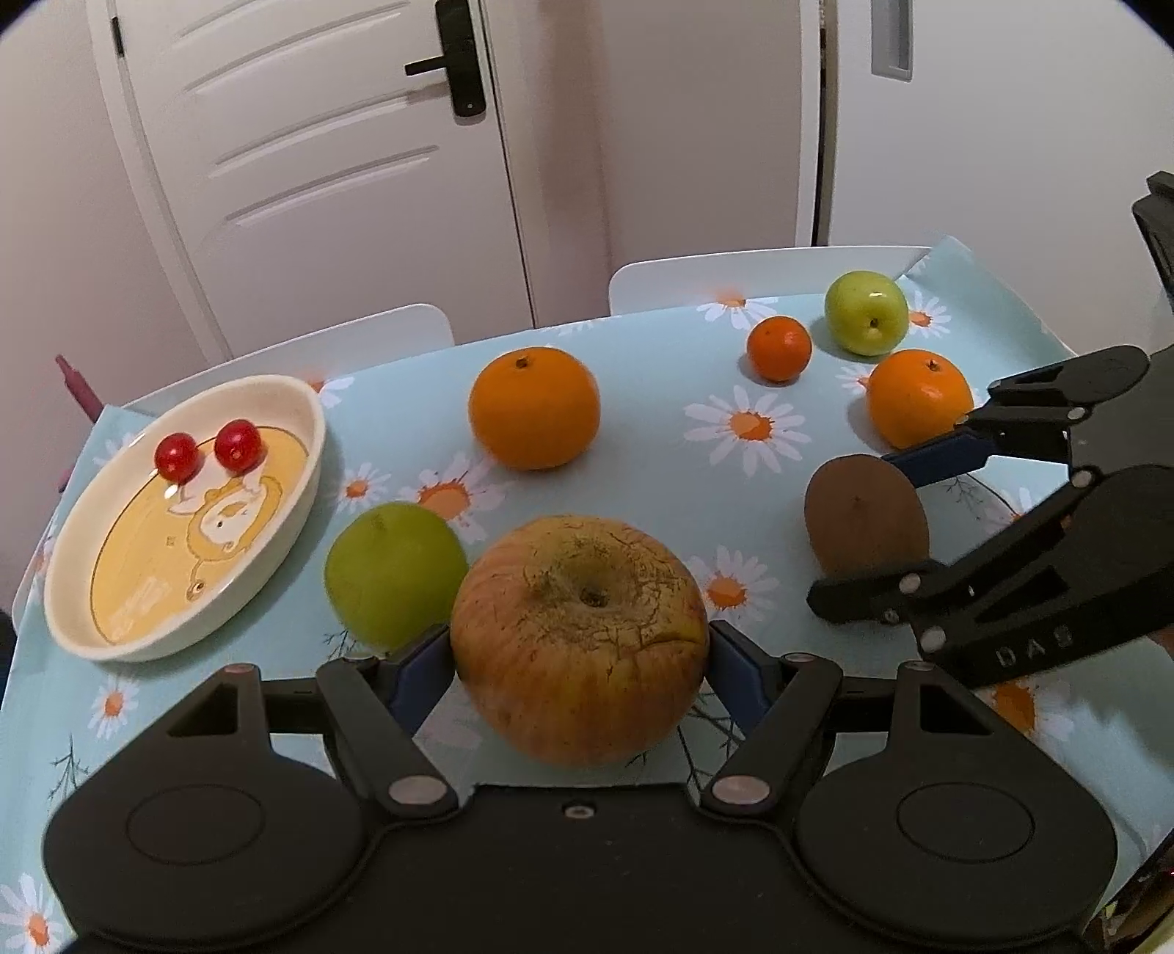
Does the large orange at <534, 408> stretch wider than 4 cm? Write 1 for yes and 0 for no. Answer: 1
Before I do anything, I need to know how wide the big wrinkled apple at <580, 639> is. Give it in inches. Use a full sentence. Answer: The width across the big wrinkled apple at <580, 639> works out to 2.5 in.
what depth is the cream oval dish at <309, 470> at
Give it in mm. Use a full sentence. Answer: The distance from the camera to the cream oval dish at <309, 470> is 222 mm.
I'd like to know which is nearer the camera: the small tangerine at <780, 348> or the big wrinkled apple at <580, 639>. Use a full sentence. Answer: The nearer to the camera, of the small tangerine at <780, 348> and the big wrinkled apple at <580, 639>, is the big wrinkled apple.
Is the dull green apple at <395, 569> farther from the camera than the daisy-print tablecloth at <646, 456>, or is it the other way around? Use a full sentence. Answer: In terms of distance to the camera, between the dull green apple at <395, 569> and the daisy-print tablecloth at <646, 456> the larger belongs to the daisy-print tablecloth.
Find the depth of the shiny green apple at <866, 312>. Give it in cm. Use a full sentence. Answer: The shiny green apple at <866, 312> is at a depth of 27.4 cm.
